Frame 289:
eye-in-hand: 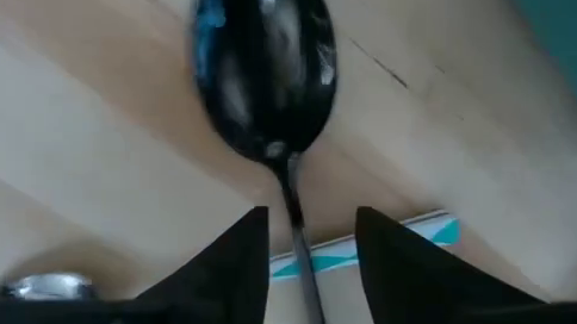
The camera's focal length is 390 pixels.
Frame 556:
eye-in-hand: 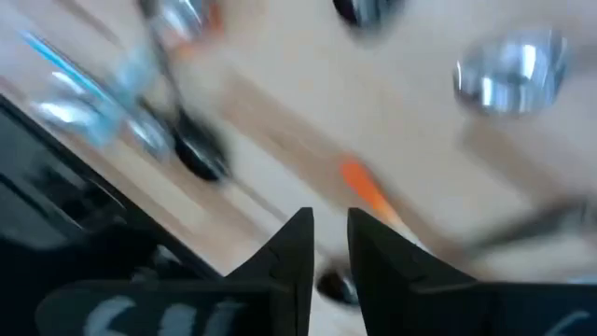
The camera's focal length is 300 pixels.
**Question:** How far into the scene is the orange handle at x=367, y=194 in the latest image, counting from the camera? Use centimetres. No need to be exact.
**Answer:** 22 centimetres

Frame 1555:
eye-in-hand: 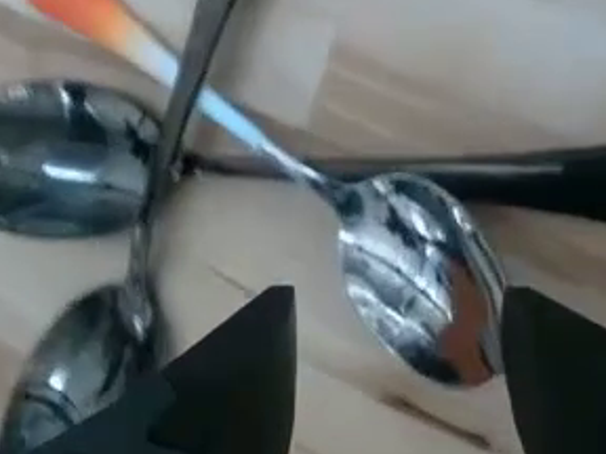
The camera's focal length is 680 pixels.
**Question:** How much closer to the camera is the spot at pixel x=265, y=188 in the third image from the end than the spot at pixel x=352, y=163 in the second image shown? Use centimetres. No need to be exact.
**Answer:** 8 centimetres

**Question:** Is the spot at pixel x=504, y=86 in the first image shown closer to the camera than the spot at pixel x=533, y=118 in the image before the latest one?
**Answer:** yep

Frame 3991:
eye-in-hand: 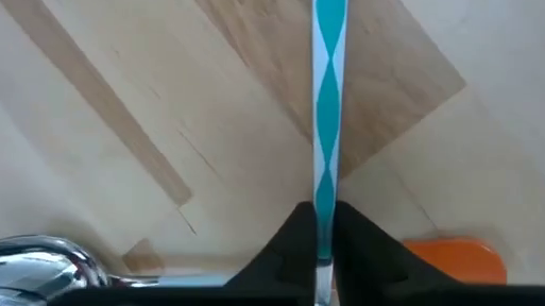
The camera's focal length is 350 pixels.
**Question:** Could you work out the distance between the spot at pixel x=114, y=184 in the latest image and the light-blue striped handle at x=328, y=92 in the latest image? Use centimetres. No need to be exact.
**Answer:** 8 centimetres

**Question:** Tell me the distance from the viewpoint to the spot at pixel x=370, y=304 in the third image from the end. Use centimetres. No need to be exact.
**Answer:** 8 centimetres

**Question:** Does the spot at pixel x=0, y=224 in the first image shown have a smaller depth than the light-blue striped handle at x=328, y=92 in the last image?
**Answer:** nope

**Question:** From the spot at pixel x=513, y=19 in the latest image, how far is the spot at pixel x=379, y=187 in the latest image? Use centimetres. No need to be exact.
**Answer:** 6 centimetres

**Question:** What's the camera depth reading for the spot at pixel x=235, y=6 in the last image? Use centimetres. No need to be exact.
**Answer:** 10 centimetres

